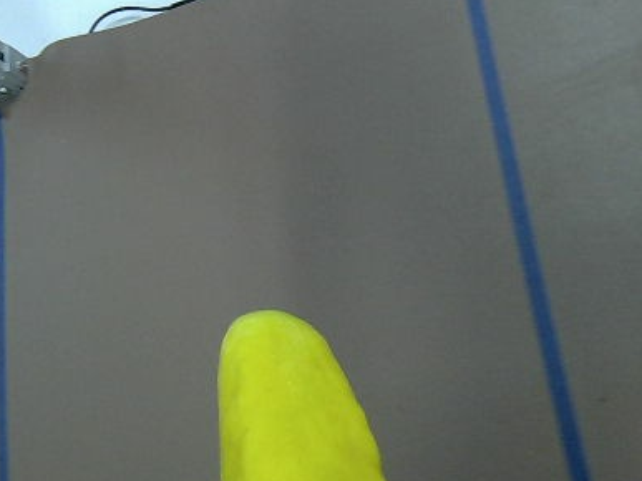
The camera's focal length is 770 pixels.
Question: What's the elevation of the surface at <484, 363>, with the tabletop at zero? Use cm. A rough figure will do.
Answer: about 0 cm

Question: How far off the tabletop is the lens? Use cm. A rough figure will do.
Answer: about 46 cm

